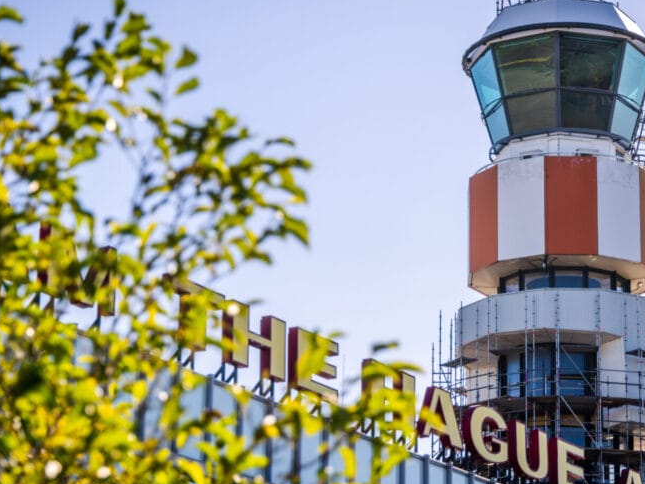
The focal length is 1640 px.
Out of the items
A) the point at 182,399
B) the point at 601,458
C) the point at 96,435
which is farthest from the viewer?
the point at 601,458

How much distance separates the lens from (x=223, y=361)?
43.0 metres

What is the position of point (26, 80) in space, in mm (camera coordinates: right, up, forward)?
(-2676, 1460, 14866)

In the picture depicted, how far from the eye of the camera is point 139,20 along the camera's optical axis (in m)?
14.4

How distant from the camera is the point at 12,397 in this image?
14.4m

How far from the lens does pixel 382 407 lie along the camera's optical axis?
50.7 ft

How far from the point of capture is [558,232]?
243ft

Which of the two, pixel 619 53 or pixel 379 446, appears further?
pixel 619 53

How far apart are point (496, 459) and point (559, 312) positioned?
20983 millimetres

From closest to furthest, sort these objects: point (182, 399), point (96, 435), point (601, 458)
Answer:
point (96, 435) < point (182, 399) < point (601, 458)

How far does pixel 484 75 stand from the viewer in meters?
78.2

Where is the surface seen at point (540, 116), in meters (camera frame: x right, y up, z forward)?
(10.19, 5.87, 76.44)

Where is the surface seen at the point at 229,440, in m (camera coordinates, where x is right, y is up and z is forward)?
(-0.80, -1.71, 14.15)

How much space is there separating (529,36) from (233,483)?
207ft

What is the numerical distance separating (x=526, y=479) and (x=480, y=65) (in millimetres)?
27001

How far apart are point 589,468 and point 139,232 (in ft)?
199

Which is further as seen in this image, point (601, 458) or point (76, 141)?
point (601, 458)

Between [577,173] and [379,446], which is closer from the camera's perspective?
[379,446]

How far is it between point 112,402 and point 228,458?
185 cm

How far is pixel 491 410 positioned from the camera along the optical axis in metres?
55.2

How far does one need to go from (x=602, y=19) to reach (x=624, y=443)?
19522 millimetres

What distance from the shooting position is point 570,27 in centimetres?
7507

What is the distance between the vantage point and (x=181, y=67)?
14414 mm
